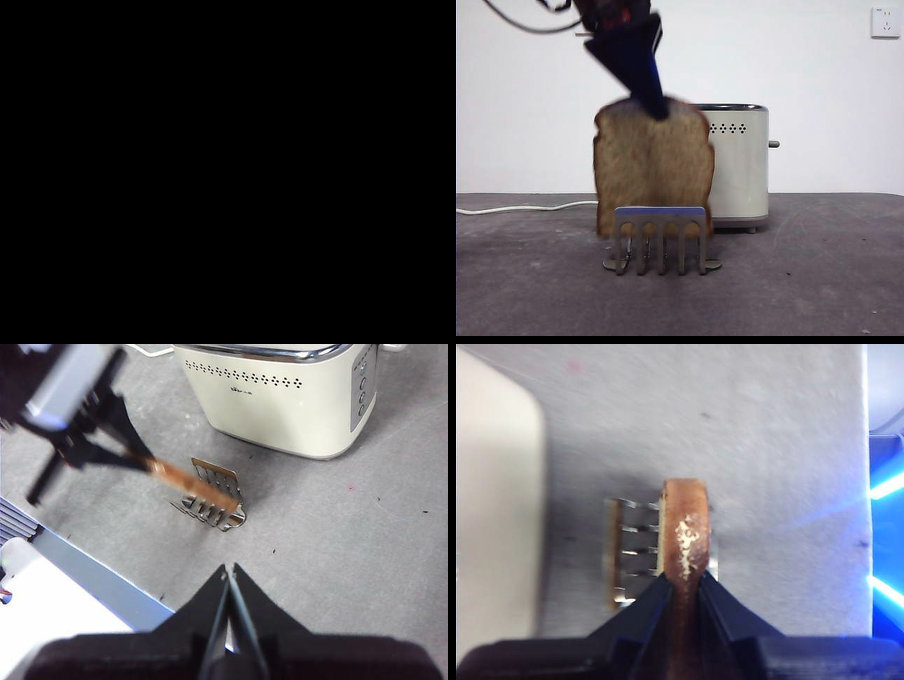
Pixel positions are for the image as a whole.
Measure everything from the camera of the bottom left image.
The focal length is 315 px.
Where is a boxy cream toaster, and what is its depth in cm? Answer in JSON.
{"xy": [280, 403], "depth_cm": 37.7}
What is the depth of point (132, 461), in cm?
30.2
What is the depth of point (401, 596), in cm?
34.2
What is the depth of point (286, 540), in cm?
41.3
